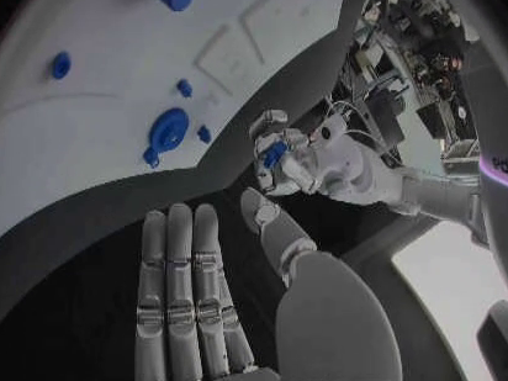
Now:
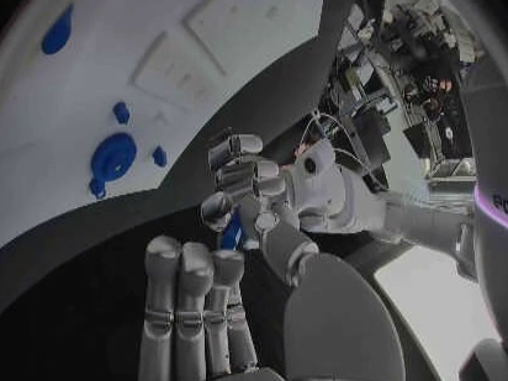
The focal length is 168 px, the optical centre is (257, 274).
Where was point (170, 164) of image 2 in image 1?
[211, 141]
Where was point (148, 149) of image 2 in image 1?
[197, 125]
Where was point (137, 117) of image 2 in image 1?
[195, 94]
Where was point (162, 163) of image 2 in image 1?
[206, 139]
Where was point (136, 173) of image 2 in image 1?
[184, 147]
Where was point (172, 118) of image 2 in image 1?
[219, 99]
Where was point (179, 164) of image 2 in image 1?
[218, 142]
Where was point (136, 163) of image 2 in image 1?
[186, 137]
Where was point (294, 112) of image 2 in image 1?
[312, 98]
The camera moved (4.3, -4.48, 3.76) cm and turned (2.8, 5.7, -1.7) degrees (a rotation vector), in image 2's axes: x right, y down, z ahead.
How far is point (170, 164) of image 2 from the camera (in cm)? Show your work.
In image 1: (211, 141)
Lens distortion: too large to triangulate
Estimated depth ≈ 28.1 cm
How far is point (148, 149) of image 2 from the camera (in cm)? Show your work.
In image 1: (197, 125)
Lens distortion: too large to triangulate
Estimated depth ≈ 19.2 cm
